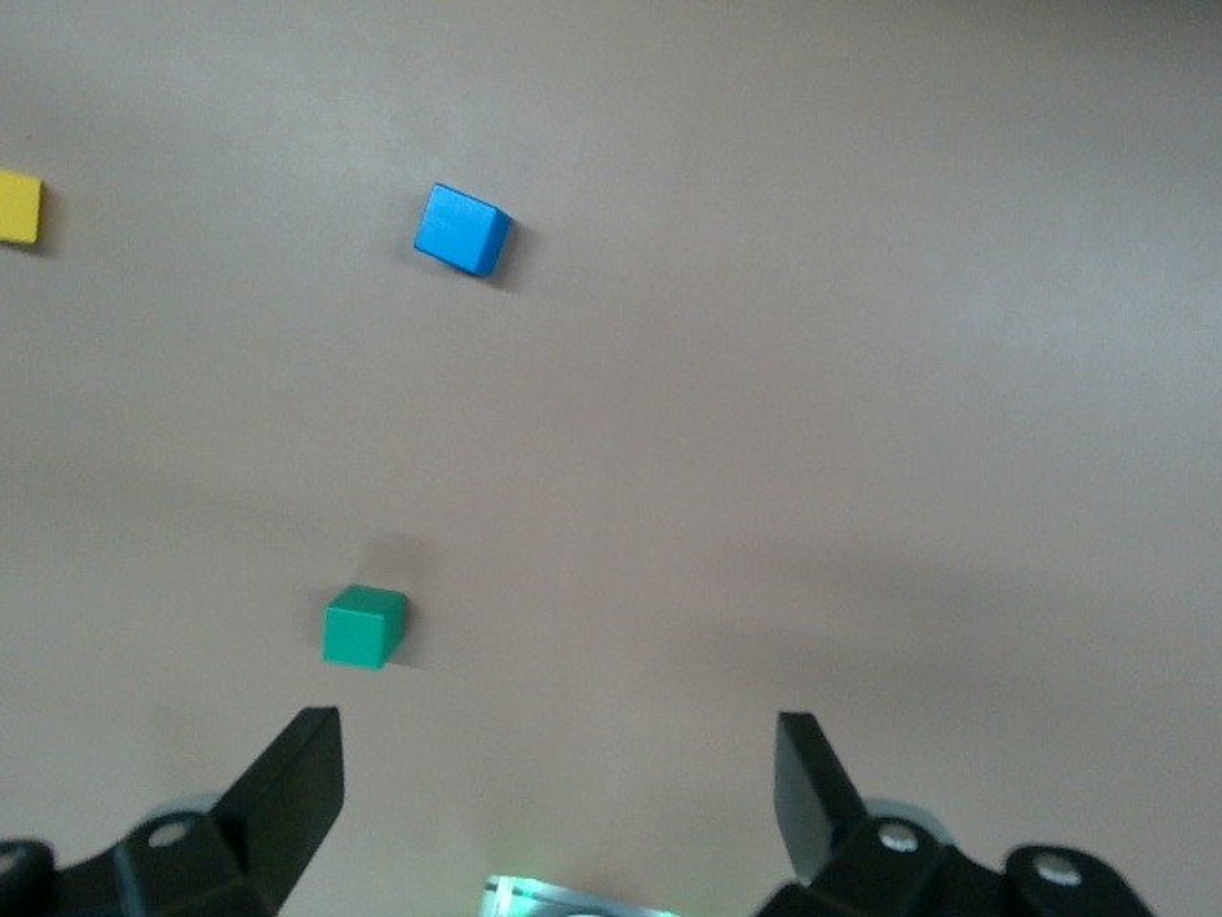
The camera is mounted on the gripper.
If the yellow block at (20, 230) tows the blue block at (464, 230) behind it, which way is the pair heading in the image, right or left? Left.
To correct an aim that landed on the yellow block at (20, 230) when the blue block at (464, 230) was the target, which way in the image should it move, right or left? Right.
